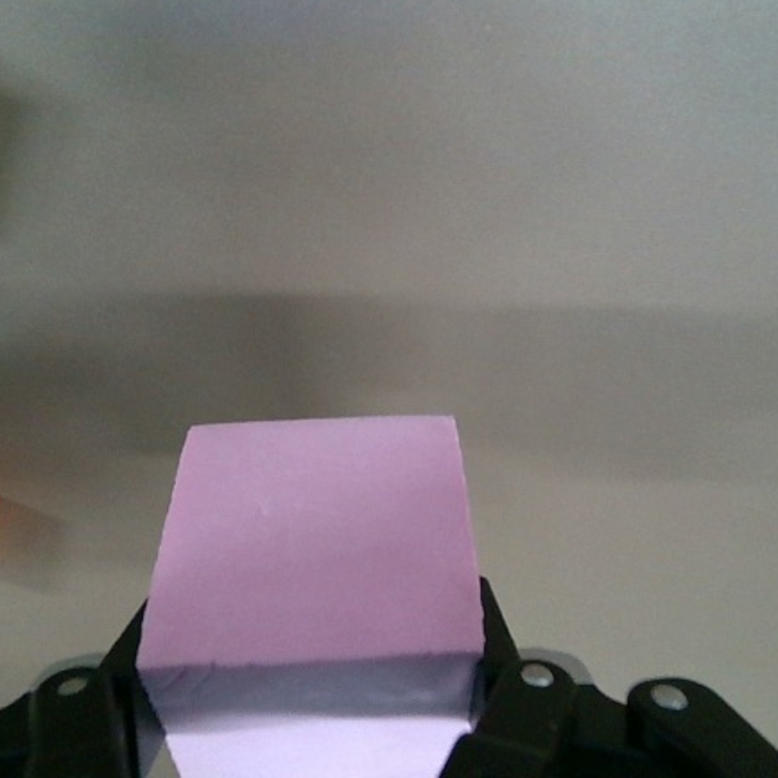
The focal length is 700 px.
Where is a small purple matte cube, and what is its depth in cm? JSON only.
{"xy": [312, 644], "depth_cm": 12.0}
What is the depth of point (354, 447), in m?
0.157
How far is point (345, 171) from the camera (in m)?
0.236
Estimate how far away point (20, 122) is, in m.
0.240
